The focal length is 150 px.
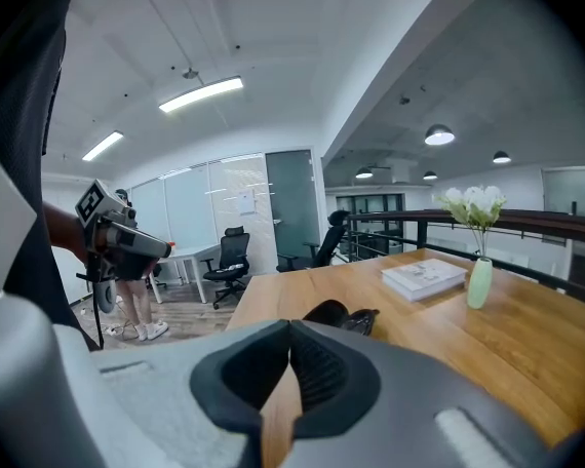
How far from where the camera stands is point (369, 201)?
5.487 meters

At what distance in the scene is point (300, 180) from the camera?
290.3 centimetres

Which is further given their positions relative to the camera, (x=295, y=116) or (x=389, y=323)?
(x=295, y=116)

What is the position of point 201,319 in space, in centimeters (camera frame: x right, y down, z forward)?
(-111.6, 103.7, 156.4)

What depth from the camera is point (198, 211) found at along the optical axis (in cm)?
279.2

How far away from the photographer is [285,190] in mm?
2905

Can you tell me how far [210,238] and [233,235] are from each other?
782 millimetres

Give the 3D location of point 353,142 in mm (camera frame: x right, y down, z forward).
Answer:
(1954, -2975, 4443)

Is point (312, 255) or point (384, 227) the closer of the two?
point (312, 255)

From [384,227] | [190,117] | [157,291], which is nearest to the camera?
[157,291]

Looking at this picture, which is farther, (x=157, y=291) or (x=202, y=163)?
(x=202, y=163)

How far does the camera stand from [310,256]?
3.006m

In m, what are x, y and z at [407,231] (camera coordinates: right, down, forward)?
(5.154, -0.178, 6.003)

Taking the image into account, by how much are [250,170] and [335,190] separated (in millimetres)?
3428

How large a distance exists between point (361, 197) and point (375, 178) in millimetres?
866

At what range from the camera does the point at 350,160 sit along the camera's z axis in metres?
4.851

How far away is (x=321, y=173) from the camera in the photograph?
284.8cm

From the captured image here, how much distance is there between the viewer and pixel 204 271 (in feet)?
8.614

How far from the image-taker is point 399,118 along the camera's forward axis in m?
2.995

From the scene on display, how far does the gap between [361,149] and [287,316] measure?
5936 mm

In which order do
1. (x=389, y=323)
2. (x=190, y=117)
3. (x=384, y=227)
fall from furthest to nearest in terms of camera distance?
(x=384, y=227)
(x=190, y=117)
(x=389, y=323)

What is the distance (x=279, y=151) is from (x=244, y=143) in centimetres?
69.7

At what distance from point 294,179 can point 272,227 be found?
101.4 cm
